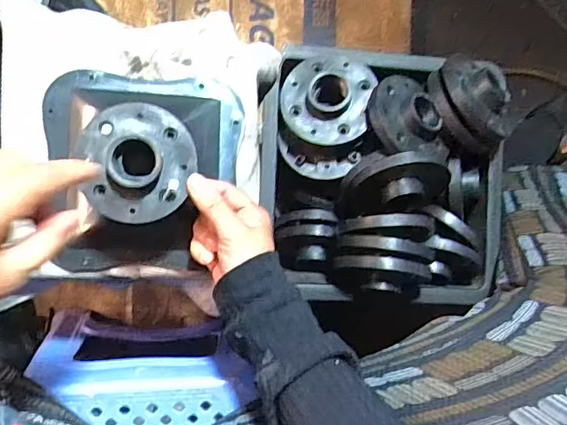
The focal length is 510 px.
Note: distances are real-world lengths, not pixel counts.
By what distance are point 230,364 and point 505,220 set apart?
1.126 feet

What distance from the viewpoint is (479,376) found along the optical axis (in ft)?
1.346

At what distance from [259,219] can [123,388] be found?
0.713ft

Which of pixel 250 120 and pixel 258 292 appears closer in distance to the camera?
pixel 258 292

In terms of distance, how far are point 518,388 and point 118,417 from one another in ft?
1.178

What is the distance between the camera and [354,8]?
0.790 metres

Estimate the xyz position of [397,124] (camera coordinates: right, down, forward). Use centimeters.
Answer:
(10.9, -8.4, 48.6)

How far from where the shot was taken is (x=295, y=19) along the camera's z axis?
0.773 m

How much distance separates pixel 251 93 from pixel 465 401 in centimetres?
34.1

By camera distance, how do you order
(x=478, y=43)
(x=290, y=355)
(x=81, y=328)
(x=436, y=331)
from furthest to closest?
1. (x=478, y=43)
2. (x=81, y=328)
3. (x=436, y=331)
4. (x=290, y=355)

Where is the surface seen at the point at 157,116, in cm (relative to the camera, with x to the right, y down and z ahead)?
(-10.5, -8.0, 42.5)

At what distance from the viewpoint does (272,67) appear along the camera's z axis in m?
0.554

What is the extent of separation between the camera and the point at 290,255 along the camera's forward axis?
586 mm

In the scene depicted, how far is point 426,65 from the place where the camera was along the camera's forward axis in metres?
0.528

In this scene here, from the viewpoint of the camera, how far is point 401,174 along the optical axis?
0.486 meters

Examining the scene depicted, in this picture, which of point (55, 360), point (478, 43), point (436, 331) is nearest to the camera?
point (436, 331)

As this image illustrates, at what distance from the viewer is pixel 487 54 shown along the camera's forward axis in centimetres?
86.8

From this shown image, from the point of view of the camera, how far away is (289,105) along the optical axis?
0.514 m

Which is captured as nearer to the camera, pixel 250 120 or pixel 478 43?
pixel 250 120

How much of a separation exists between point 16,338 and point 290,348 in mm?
483

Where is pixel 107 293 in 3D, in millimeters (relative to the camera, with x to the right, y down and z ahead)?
(-251, 116, 729)

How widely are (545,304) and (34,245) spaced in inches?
15.94
